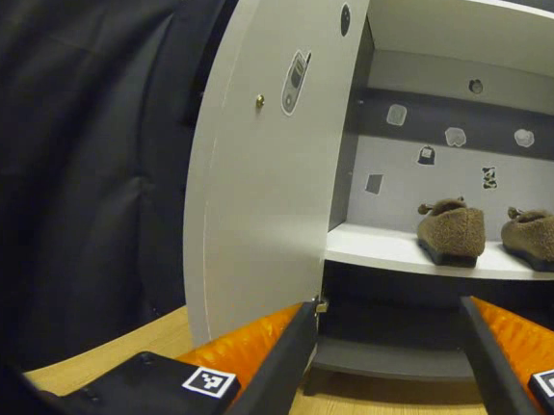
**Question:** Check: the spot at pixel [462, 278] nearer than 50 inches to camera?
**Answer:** yep

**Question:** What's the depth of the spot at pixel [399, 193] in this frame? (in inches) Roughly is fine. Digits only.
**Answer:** 24

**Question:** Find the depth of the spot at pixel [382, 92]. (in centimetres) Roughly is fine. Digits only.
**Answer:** 58

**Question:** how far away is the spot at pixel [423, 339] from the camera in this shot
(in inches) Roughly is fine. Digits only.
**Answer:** 19

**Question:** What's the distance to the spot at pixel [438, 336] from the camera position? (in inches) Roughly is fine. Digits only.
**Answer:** 19

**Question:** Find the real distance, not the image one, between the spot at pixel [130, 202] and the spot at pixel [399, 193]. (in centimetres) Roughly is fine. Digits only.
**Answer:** 79

